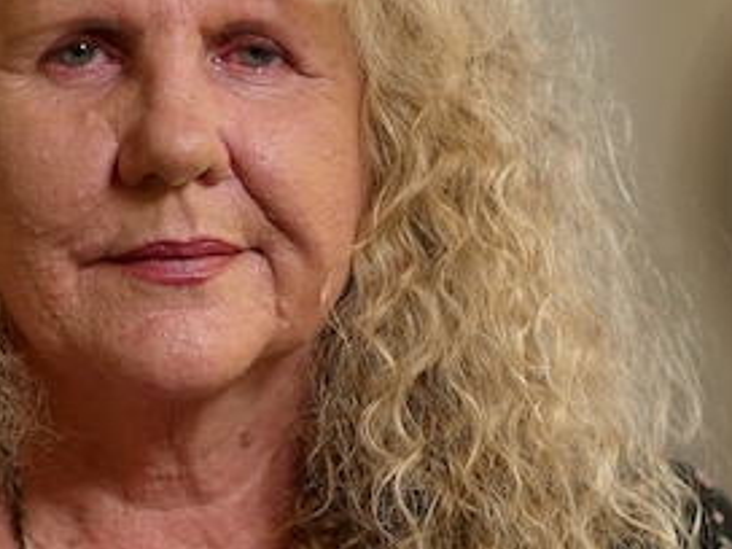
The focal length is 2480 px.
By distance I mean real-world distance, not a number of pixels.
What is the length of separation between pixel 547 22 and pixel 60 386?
1.32ft

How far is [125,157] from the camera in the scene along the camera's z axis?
1.39 metres

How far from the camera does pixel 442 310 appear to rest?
154 centimetres

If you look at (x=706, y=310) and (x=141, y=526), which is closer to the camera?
(x=141, y=526)

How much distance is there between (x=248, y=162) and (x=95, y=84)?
98mm

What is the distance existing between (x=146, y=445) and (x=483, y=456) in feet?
0.68

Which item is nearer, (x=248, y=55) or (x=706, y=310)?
(x=248, y=55)

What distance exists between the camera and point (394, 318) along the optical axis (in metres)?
1.54

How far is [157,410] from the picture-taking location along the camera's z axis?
1484 mm

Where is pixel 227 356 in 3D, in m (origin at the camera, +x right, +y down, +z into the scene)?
(-0.08, 0.05, 1.41)

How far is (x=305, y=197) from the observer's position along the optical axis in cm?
143

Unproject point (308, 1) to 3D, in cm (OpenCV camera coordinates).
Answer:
(-3, -16, 143)

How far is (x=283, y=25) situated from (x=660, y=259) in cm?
52

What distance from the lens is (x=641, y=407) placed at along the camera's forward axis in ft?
5.30

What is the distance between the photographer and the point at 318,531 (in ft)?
5.06

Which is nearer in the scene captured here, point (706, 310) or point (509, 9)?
point (509, 9)

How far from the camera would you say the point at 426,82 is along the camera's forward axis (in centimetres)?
150

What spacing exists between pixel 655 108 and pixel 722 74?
12cm

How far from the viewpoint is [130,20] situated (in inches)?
55.0

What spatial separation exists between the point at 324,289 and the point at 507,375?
0.48ft

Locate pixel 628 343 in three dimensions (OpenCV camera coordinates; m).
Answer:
(0.17, 0.04, 1.62)
